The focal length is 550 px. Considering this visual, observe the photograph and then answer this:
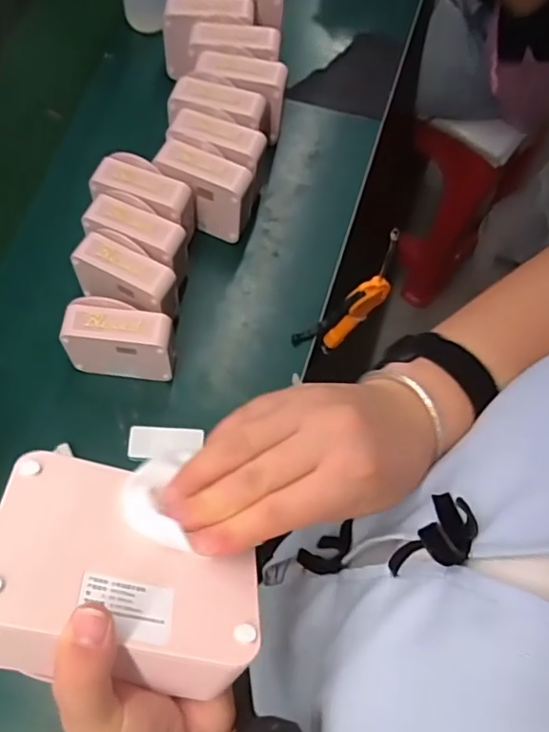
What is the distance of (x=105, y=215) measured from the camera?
0.679 meters

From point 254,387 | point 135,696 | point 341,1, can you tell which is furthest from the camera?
point 341,1

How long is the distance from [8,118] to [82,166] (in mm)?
138

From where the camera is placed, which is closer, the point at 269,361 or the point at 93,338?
the point at 93,338

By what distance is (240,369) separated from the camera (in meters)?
0.707

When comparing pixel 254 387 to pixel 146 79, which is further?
pixel 146 79

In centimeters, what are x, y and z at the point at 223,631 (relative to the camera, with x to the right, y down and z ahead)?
(-2.4, 12.1, 22.9)

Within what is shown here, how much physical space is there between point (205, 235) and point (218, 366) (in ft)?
0.655

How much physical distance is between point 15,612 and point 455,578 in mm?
181

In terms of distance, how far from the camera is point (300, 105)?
90.2 cm

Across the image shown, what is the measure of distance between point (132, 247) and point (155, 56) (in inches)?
16.34

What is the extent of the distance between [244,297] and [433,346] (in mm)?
445

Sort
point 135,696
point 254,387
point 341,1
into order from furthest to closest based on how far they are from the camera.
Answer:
point 341,1 > point 254,387 > point 135,696

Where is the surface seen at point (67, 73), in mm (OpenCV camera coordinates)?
(-356, -464, 965)

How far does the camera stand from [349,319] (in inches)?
29.55

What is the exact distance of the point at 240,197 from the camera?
2.367ft

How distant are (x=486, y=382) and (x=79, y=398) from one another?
20.25 inches

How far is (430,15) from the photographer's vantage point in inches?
45.43

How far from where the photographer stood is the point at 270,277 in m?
0.779

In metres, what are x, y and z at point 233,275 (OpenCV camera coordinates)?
(-0.064, -0.107, 0.768)

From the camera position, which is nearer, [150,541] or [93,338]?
[150,541]

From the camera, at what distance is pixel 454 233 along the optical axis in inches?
59.79

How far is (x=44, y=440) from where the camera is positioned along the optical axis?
0.647 meters
